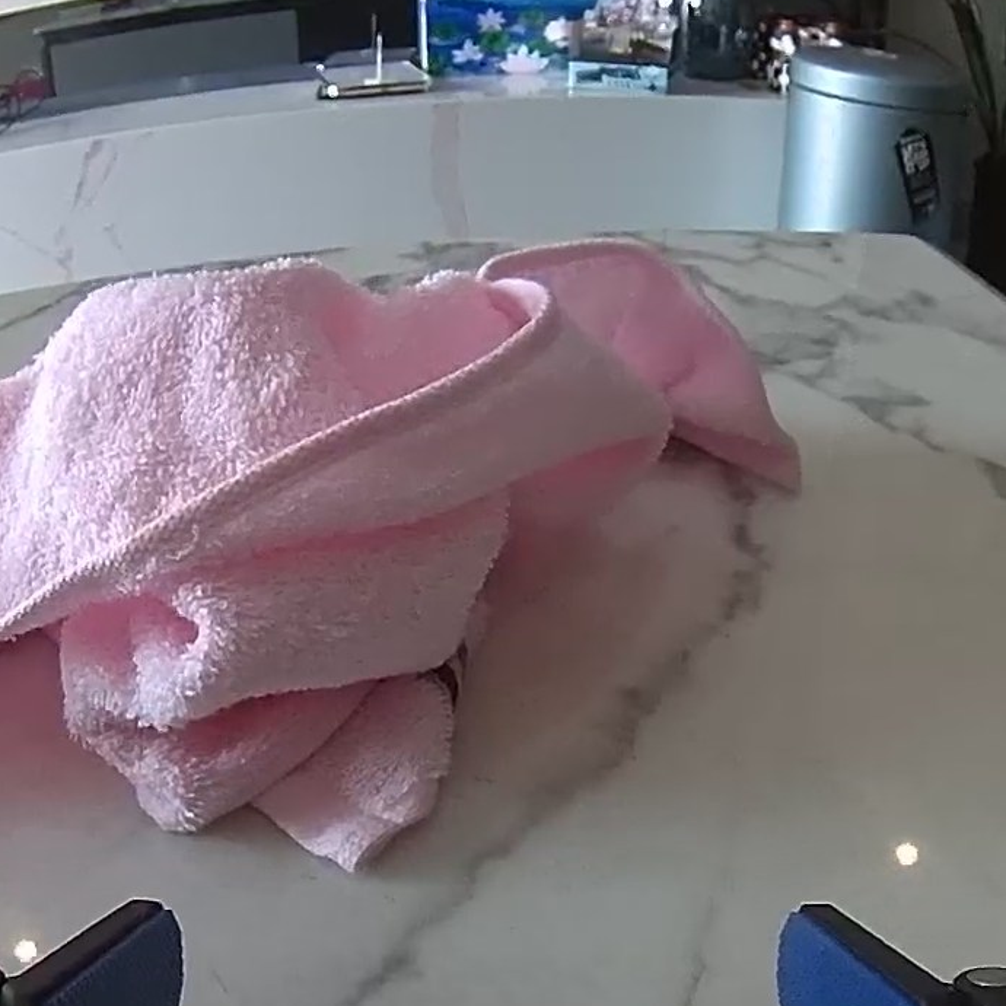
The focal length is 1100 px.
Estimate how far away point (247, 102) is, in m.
1.333
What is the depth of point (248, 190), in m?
1.330
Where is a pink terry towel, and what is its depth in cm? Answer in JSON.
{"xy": [255, 492], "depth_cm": 18.0}
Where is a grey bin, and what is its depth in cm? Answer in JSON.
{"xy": [879, 124], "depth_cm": 112.2}
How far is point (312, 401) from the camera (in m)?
0.190
